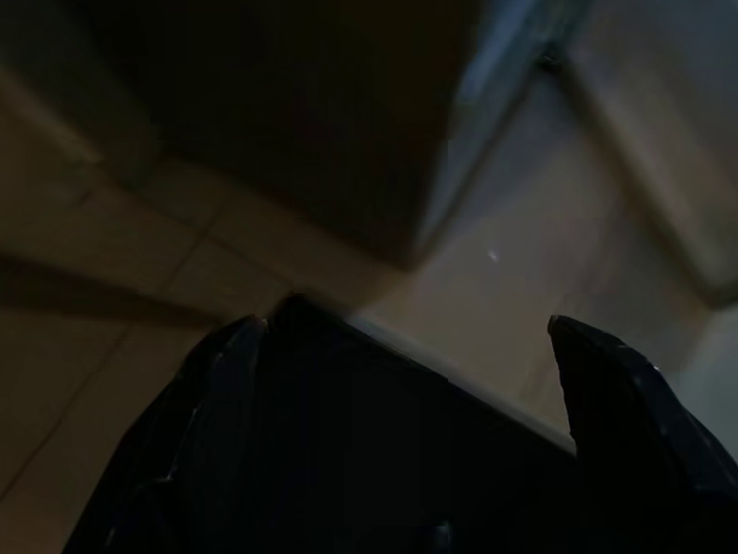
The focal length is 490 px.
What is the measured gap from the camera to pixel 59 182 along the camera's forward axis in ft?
2.663

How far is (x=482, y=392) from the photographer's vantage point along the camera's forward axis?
658 mm

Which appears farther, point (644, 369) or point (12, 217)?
point (12, 217)

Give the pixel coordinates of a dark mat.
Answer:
(382, 458)

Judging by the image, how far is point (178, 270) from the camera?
2.452ft

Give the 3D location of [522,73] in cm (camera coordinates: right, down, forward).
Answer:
(25.1, -33.4, 78.6)

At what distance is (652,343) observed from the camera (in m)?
0.688

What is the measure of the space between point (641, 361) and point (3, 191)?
0.998 metres

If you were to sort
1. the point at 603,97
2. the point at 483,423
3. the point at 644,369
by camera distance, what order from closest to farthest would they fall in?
the point at 644,369, the point at 483,423, the point at 603,97

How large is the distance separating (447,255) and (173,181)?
0.465m

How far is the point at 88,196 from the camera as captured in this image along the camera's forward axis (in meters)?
0.803

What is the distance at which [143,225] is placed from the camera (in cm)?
78.2

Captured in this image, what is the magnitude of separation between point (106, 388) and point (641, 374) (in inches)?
29.67

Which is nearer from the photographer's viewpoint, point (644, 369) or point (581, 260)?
point (644, 369)

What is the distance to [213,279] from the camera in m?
0.736

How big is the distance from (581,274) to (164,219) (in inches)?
25.83

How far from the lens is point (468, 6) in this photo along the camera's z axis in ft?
0.761

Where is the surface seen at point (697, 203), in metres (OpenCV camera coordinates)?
(0.497, -0.111, 0.723)
